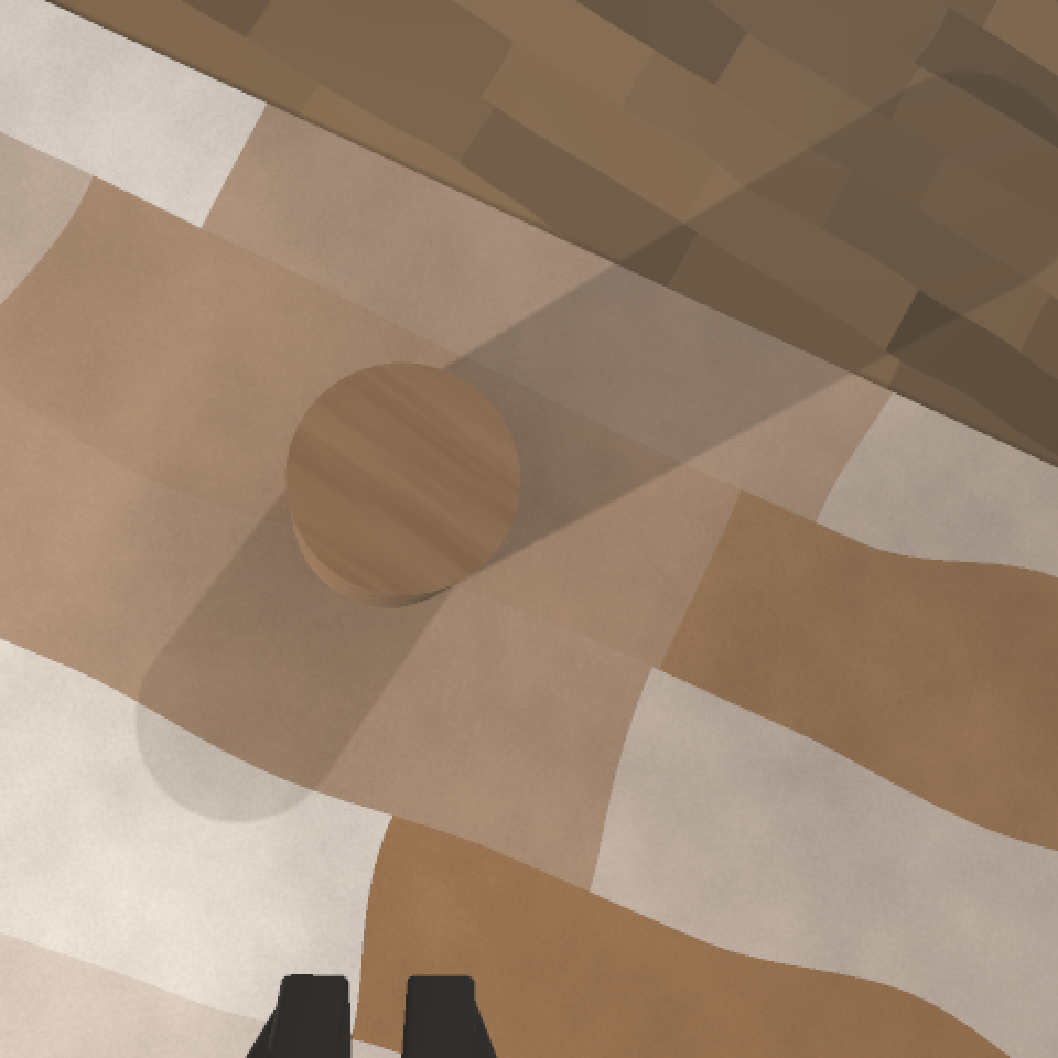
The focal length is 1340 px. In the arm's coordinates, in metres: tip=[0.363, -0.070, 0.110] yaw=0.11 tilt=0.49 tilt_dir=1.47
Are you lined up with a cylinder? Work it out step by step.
Cylinder: pixel (400, 483)
Spot straight below the gripper: (350, 833)
Gap right in the image ≈ 0.007 m
Gap up in the image ≈ 0.072 m
Image right, in the arm's axes = (cos(yaw), sin(yaw)) = (cos(0.11), sin(0.11)) = (0.994, 0.110)
Image up, in the arm's axes = (-sin(yaw), cos(yaw)) = (-0.110, 0.994)
Move = gap right × image right + gap up × image up = 0.007 × (0.994, 0.110) + 0.072 × (-0.110, 0.994) = (-0.001, 0.072) m
Target = tip + move = (0.363, -0.070) + (-0.001, 0.072) = (0.362, 0.002) m
Length of the move = √((-0.001)² + 0.072²) = 0.072 m
Lined up (within 0.02 m)? 0.072 ≥ 0.02, so no
